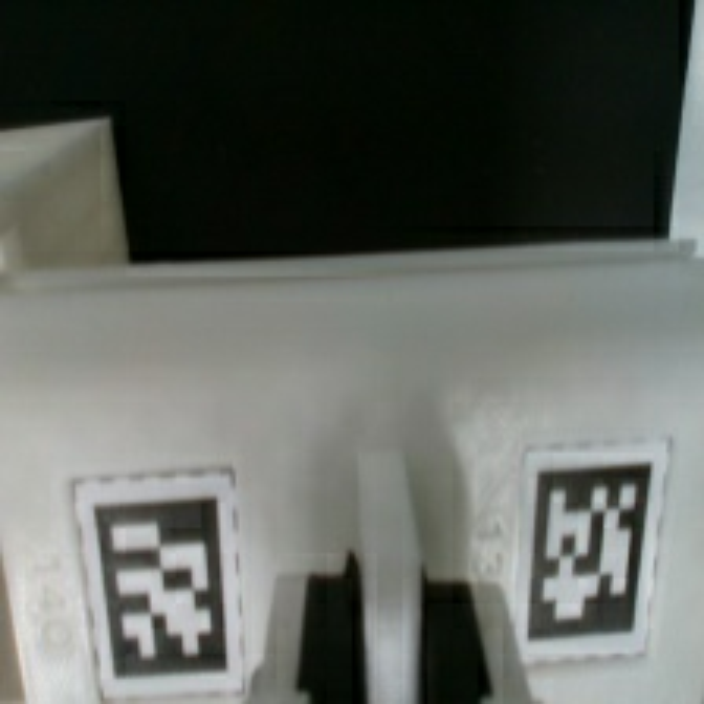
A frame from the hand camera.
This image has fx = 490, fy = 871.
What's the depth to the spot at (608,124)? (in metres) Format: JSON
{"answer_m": 0.136}
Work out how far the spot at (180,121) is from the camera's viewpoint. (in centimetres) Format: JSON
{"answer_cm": 12.8}
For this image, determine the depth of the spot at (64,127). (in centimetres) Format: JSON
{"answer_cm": 12.6}
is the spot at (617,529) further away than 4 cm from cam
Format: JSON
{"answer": true}
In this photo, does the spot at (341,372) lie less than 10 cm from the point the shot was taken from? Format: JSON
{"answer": true}
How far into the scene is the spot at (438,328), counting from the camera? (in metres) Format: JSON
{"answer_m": 0.078}
